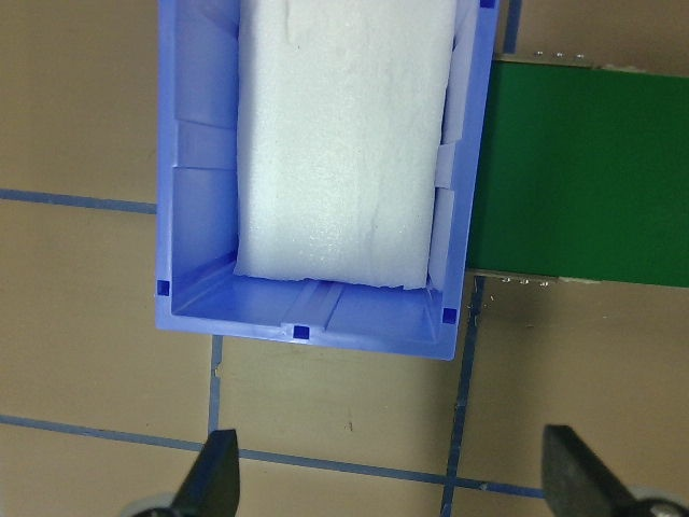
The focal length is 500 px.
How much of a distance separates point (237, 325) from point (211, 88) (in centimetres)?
17.4

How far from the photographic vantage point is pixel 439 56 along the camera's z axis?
0.39m

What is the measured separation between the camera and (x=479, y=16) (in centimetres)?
28.7

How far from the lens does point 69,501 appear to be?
0.53 meters

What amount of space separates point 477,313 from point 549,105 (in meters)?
0.19

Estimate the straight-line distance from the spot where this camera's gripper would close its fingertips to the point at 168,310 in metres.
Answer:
0.22

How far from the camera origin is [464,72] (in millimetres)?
313

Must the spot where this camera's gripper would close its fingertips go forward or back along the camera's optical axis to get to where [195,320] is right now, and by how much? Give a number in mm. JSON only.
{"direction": "forward", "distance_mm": 172}

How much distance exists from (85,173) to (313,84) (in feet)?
0.77

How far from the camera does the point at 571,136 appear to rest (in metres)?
0.36

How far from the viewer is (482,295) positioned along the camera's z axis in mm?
452

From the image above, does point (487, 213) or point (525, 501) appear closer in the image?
point (487, 213)

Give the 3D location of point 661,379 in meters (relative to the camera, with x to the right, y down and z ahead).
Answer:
(0.285, 0.108, 0.452)

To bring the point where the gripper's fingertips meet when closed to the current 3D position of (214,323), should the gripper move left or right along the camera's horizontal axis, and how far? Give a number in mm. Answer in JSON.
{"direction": "left", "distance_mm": 101}

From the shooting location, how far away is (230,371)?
1.592 ft

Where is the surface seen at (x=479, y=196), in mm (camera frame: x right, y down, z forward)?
(97, -47, 367)

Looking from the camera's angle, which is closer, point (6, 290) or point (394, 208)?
point (394, 208)

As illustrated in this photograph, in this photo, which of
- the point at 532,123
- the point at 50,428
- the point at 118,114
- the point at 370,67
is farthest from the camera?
the point at 50,428

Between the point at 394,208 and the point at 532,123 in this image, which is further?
the point at 394,208

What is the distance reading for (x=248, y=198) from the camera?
42.1 cm

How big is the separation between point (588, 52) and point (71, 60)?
0.45 metres

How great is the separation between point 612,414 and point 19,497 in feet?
2.01

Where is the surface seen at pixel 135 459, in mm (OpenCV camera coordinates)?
(-218, 204, 512)

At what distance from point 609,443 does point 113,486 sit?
0.50 meters

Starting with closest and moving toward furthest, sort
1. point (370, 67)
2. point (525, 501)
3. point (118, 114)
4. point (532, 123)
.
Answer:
point (532, 123), point (370, 67), point (118, 114), point (525, 501)

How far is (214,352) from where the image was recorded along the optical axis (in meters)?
0.48

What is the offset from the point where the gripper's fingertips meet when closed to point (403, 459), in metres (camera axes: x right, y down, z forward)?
(0.042, 0.136, 0.326)
